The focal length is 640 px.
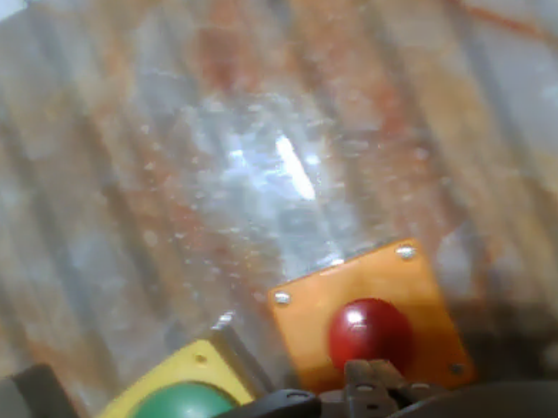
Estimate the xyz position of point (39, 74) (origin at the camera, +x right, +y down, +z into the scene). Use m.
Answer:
(-0.145, -0.081, 0.391)

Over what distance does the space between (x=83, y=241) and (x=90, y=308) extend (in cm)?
4.0

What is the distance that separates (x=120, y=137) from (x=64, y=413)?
0.164 m

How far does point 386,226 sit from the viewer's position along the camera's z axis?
374mm

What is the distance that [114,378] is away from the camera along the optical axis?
0.381 meters

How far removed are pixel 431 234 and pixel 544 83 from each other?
10.6 cm

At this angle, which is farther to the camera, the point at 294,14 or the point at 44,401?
the point at 294,14

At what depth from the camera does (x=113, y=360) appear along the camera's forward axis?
1.250 ft

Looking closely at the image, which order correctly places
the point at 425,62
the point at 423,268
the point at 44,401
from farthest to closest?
the point at 425,62 > the point at 44,401 > the point at 423,268

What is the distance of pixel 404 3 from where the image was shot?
1.249 ft

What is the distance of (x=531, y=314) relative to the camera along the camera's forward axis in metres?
0.368

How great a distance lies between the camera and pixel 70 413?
0.375 m

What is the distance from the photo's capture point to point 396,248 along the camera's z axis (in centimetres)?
31.1

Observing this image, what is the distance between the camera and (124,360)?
1.249ft

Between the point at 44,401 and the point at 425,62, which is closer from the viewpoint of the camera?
the point at 44,401

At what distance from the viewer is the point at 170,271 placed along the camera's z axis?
14.99 inches

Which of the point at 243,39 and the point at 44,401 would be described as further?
the point at 243,39

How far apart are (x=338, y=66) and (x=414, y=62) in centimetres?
4.3

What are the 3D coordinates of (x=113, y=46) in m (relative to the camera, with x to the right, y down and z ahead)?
(-0.099, -0.098, 0.389)

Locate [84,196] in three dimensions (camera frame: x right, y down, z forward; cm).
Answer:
(-11.7, -0.8, 38.6)

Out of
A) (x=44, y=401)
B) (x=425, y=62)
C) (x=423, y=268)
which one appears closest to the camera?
(x=423, y=268)

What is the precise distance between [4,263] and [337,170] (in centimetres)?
20.8
